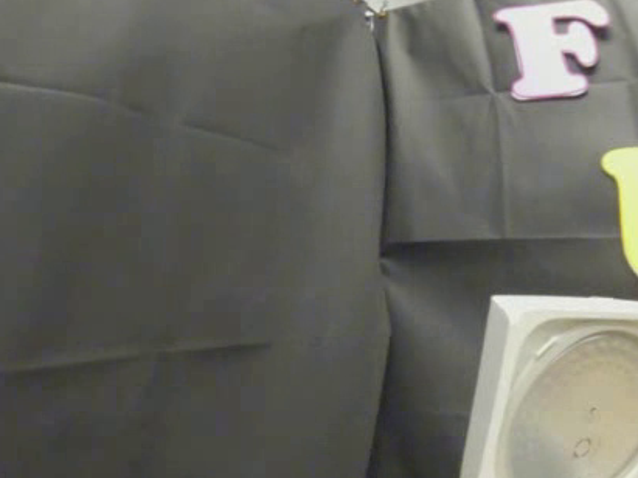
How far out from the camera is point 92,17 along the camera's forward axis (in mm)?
666

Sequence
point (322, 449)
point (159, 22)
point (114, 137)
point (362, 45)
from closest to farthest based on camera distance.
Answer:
point (114, 137) → point (159, 22) → point (322, 449) → point (362, 45)

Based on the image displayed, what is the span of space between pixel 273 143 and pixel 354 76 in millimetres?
448

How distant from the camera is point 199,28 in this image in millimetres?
852

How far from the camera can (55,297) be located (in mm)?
571

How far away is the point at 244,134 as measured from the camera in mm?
902

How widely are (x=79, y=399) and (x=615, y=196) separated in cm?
105.0

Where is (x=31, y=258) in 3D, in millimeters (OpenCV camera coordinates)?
(-360, 14, 552)

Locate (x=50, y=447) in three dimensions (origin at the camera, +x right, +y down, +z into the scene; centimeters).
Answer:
(-34.8, 29.5, 51.7)

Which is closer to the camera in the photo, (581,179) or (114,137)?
(114,137)

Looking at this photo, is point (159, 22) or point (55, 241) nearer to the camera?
point (55, 241)

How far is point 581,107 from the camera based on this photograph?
0.993 m

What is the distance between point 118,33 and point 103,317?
519 mm

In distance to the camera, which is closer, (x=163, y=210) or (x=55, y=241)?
(x=55, y=241)

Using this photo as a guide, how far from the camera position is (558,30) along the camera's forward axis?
106.5cm

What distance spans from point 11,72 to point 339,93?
792mm

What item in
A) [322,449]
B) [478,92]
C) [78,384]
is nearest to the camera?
[78,384]

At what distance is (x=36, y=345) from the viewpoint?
0.537m

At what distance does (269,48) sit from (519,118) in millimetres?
590

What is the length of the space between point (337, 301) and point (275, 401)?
28.8 centimetres

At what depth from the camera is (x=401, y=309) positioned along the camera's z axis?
1133 mm

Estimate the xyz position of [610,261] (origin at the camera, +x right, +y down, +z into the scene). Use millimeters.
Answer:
(584, 23, 874)

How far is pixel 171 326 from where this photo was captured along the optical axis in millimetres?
712
